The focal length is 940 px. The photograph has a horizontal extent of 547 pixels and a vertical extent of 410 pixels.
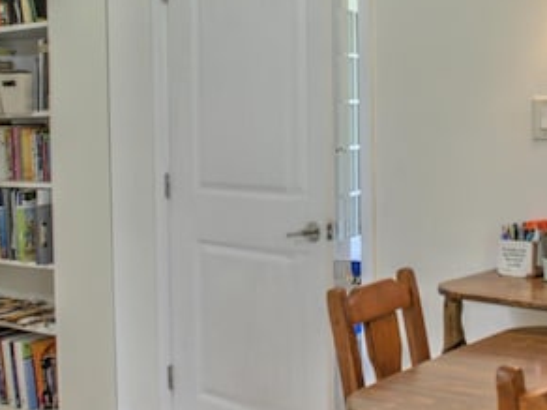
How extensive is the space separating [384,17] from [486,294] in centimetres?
102

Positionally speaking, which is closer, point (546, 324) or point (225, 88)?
point (546, 324)

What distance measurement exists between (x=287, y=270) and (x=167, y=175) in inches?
28.9

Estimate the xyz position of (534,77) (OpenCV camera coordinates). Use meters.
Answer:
(0.75, -0.37, 2.65)

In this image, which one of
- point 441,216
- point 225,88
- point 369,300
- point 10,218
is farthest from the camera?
point 10,218

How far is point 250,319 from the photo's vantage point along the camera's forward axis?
341 centimetres

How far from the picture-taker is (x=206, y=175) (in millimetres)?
3564

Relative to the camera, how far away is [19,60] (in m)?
4.21

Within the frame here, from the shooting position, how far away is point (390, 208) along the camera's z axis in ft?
9.91

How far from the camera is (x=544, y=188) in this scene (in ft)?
8.73

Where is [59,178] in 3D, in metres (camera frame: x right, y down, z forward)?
(-0.83, -0.10, 3.78)

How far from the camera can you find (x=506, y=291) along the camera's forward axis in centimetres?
244

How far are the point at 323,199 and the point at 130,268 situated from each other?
3.62ft

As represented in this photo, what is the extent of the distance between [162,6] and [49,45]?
1.49 ft

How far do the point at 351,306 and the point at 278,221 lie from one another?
1.12 metres

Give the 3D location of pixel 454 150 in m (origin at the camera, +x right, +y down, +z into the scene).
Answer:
(0.55, -0.17, 2.85)

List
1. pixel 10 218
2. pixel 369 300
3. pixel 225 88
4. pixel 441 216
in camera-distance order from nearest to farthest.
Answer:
pixel 369 300 < pixel 441 216 < pixel 225 88 < pixel 10 218

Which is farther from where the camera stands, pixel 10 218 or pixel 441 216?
pixel 10 218

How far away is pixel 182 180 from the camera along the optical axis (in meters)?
3.66

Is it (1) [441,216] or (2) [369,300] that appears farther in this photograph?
(1) [441,216]

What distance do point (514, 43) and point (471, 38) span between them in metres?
0.15

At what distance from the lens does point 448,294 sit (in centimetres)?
249

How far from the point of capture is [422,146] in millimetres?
2924
